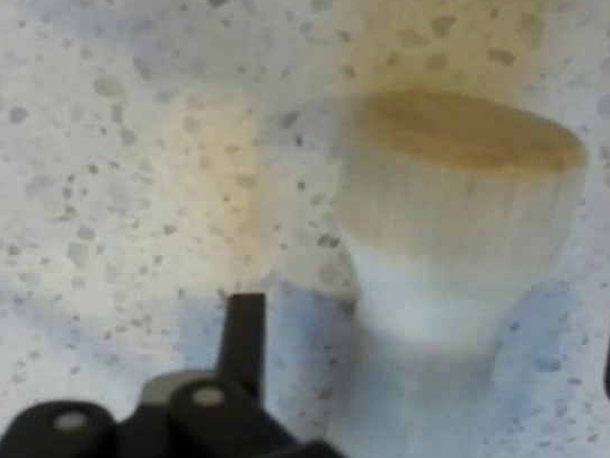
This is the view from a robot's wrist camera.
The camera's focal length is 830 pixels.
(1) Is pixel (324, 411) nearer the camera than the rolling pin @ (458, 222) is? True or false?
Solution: False
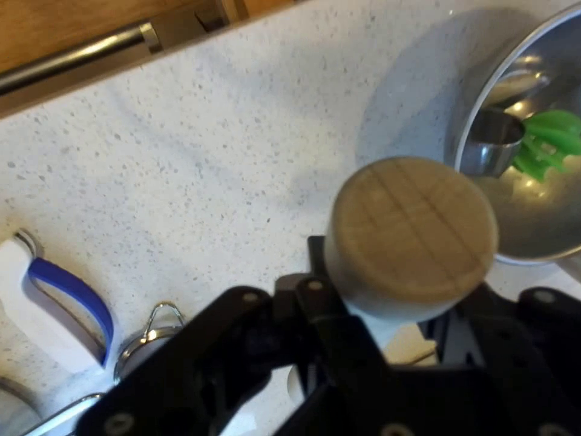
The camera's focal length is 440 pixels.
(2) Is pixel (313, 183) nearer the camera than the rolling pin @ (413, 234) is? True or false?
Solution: False
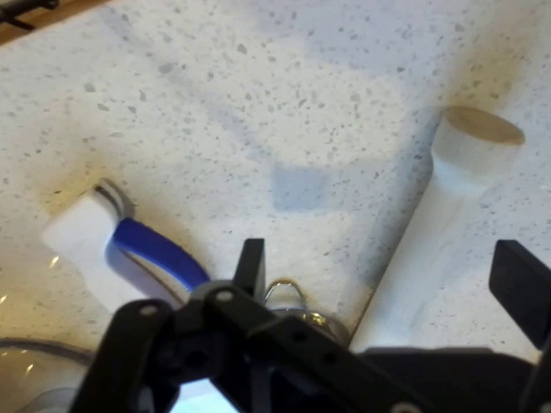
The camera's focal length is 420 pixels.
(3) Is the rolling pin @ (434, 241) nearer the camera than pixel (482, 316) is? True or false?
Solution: True
